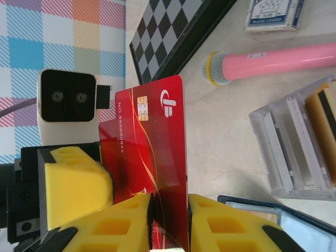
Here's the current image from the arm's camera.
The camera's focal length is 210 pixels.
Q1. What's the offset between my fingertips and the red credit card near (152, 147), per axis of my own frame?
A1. left: 7 millimeters, up: 23 millimeters, forward: 12 millimeters

